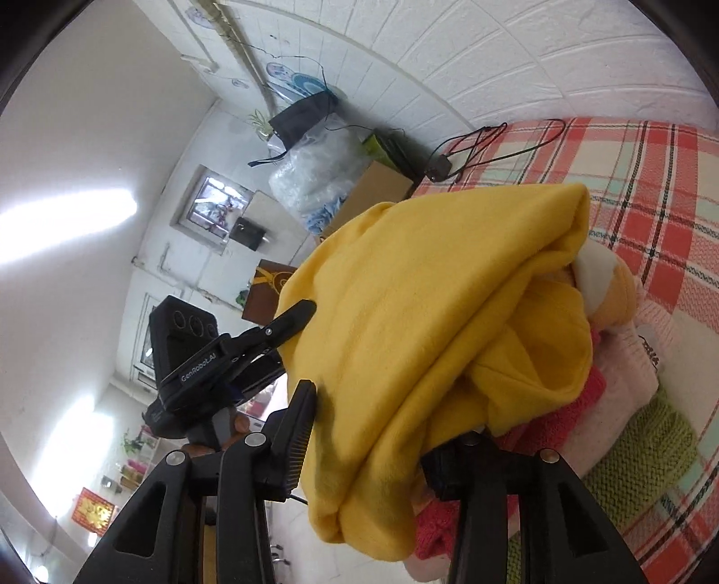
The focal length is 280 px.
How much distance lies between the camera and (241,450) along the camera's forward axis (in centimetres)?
7.2

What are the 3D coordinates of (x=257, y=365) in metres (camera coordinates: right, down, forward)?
(-0.068, 0.033, 0.170)

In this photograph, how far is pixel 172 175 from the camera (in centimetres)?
159.1

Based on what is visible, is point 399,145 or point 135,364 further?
point 135,364

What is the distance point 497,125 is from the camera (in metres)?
0.473

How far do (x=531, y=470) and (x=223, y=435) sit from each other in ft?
0.610

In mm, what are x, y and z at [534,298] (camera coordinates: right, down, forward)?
(60, -6, 83)

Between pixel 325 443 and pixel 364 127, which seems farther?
pixel 364 127

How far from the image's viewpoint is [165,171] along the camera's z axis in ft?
4.866

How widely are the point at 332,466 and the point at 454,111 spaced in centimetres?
76.0

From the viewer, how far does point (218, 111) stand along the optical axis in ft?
4.856

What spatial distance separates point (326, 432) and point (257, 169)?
2136 millimetres

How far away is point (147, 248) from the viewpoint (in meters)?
1.741

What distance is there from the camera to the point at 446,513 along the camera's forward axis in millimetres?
104

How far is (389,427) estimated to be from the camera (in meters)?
0.078

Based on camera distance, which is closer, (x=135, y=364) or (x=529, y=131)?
(x=529, y=131)

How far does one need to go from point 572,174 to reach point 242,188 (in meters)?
2.091
